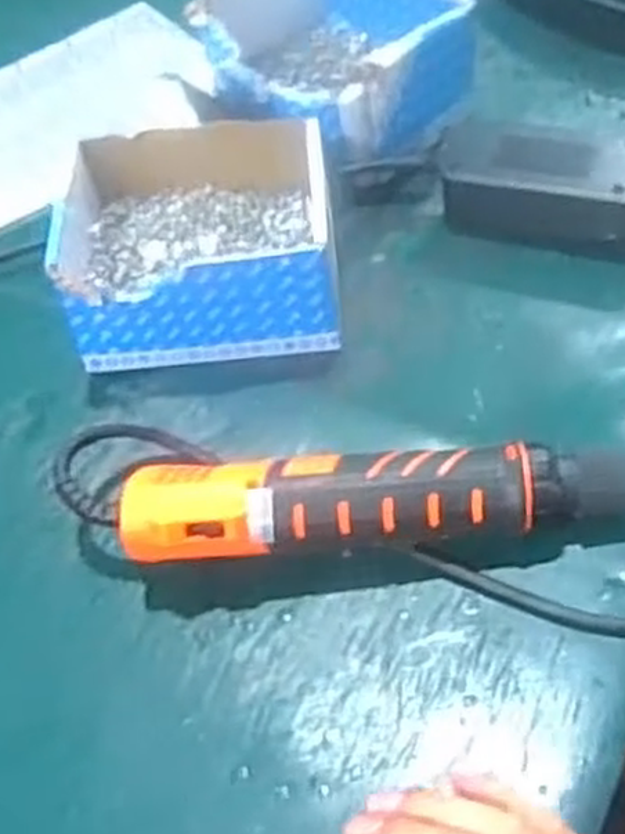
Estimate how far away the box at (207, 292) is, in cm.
54.4
